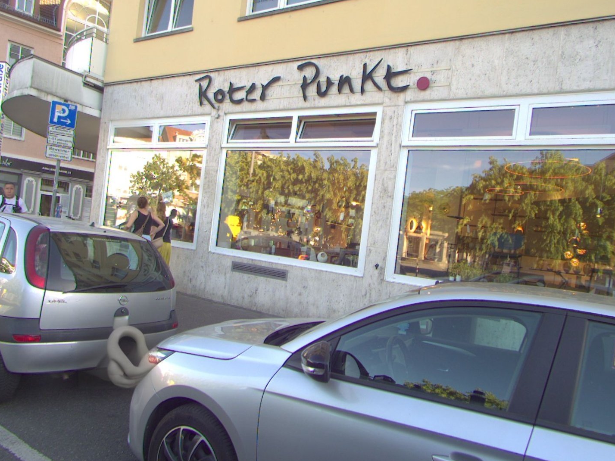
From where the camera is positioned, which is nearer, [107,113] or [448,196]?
[107,113]

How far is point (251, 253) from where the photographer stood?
778 centimetres

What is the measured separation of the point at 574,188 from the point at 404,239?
28.5 ft

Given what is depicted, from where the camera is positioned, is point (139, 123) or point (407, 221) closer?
point (407, 221)

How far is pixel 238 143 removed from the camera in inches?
320

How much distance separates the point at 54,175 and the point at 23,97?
1779 centimetres

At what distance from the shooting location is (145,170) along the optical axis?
11.2m

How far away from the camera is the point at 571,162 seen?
612 cm

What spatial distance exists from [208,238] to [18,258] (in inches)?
200

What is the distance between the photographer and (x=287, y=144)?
24.7ft

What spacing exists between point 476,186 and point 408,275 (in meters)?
9.37

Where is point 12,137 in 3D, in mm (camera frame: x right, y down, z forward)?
(-16306, -4924, 23840)

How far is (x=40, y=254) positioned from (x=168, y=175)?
8780 millimetres

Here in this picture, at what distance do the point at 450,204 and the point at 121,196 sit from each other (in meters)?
8.22

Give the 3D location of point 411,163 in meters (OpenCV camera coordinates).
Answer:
(1.65, -1.02, 6.77)

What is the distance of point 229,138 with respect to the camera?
27.2ft

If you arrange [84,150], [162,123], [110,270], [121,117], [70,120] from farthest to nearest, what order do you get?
[84,150], [121,117], [162,123], [70,120], [110,270]

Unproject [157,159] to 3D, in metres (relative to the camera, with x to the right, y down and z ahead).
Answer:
(-3.98, -1.81, 11.43)

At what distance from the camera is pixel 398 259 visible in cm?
647

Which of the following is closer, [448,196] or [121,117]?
[121,117]

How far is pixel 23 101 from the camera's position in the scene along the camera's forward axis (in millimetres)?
9731

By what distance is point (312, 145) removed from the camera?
7.20 m

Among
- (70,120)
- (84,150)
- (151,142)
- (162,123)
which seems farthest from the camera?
(84,150)
